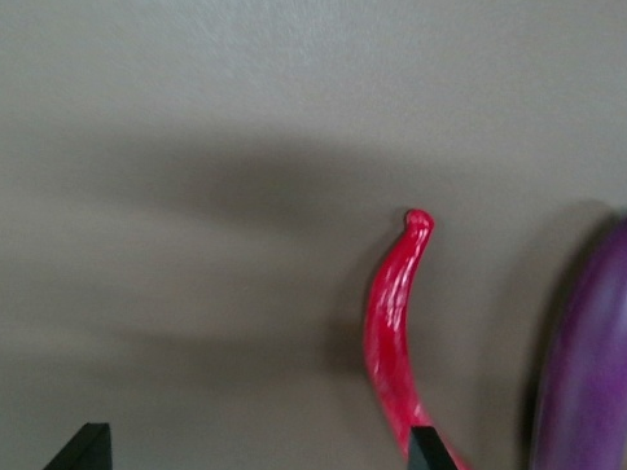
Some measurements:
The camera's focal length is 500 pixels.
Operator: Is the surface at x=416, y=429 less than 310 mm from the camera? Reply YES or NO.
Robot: YES.
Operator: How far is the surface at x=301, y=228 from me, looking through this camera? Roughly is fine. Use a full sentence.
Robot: The camera depth at the surface at x=301, y=228 is 221 mm.
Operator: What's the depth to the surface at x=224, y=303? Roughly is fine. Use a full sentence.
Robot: Relative to the camera, the surface at x=224, y=303 sits at a depth of 227 mm.
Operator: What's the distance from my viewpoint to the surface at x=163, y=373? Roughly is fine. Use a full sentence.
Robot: The camera is separated from the surface at x=163, y=373 by 234 mm.
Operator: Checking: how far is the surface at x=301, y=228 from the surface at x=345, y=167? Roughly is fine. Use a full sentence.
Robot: Measured in 3D, the distance from the surface at x=301, y=228 to the surface at x=345, y=167 is 32 mm.
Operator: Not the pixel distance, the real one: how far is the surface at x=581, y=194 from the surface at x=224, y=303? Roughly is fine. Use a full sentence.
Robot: The surface at x=581, y=194 and the surface at x=224, y=303 sit about 167 mm from each other.
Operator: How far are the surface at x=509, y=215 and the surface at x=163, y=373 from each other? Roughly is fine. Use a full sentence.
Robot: From the surface at x=509, y=215 to the surface at x=163, y=373 it is 175 mm.
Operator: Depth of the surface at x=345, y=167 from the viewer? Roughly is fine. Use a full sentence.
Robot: The distance from the camera to the surface at x=345, y=167 is 215 mm.
